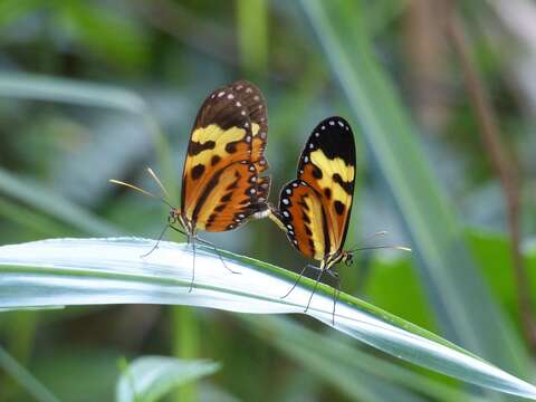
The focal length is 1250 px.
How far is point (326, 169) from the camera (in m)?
0.294
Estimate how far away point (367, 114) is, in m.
0.361
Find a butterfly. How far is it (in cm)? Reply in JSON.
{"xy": [221, 165], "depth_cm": 30.6}
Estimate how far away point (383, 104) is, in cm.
36.4
